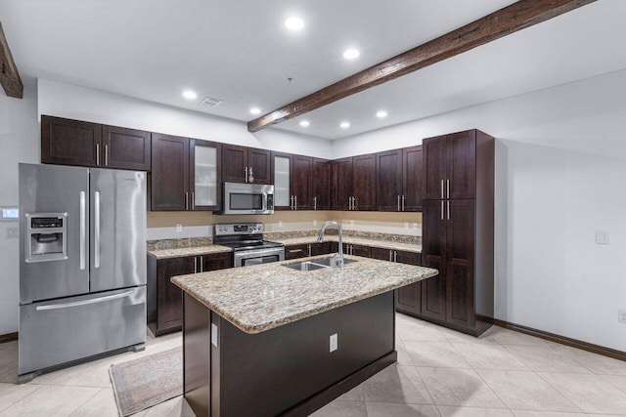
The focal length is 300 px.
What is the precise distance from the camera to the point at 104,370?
2.74m

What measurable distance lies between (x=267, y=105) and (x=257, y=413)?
11.1ft

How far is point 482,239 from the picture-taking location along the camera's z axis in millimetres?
3576

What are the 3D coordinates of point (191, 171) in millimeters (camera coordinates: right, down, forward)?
(-1607, -491, 4023)

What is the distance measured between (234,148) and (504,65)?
3.35 m

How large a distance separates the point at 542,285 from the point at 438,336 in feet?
4.29

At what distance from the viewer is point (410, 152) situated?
4.45 meters

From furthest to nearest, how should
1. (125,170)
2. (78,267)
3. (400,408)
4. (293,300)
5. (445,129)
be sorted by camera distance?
(445,129)
(125,170)
(78,267)
(400,408)
(293,300)

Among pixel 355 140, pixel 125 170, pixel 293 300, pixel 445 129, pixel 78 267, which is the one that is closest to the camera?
pixel 293 300

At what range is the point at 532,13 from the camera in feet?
6.26

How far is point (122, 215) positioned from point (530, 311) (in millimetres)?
4607

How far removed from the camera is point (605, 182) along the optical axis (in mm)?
3064

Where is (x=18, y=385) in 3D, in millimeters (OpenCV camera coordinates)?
(-2430, 1459, 2512)

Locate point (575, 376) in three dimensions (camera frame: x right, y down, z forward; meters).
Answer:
(2.30, 1.47, 2.67)

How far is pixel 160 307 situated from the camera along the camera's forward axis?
345 cm

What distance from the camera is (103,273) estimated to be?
295 cm

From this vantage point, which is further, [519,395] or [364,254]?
[364,254]

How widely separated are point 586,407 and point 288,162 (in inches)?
173

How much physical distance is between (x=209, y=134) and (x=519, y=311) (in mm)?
4619

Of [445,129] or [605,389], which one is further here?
[445,129]

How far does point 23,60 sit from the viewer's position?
2.75 metres

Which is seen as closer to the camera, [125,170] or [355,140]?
[125,170]

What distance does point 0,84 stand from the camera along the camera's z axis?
3.07m
